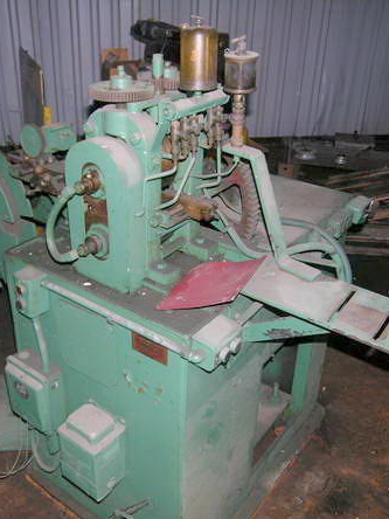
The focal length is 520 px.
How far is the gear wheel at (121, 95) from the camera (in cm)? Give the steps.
Opposite edges: (88, 93), (154, 91)
Real size ≈ 15.7 cm
Size in the image = √((154 - 88)² + (93 - 91)²) = 66 px
Depth = focal length × real size / size in the image = 520 × 15.7 / 66 = 123.7 cm
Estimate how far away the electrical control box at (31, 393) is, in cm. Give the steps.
Opposite edges: (27, 351), (43, 434)
Real size ≈ 25.3 cm
Size in the image = √((43 - 27)² + (434 - 351)²) = 85 px
Depth = focal length × real size / size in the image = 520 × 25.3 / 85 = 154.8 cm
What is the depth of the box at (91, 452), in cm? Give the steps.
Opposite edges: (91, 403), (91, 498)
Real size ≈ 26.2 cm
Size in the image = 498 - 403 = 95 px
Depth = focal length × real size / size in the image = 520 × 26.2 / 95 = 143.4 cm
